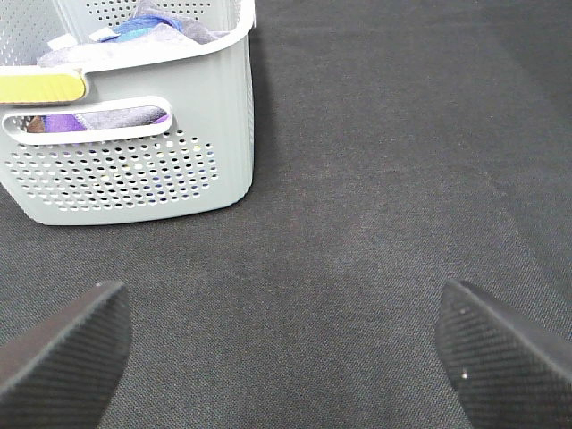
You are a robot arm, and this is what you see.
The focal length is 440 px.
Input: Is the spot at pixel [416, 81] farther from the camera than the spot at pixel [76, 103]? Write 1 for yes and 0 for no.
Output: 1
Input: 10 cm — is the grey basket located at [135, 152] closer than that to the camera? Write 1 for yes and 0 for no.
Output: 0
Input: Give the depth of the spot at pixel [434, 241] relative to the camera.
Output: Roughly 38.6 cm from the viewpoint.
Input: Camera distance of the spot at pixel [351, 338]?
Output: It's about 33.4 cm away.
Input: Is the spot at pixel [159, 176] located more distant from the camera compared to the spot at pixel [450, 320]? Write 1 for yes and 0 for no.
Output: 1
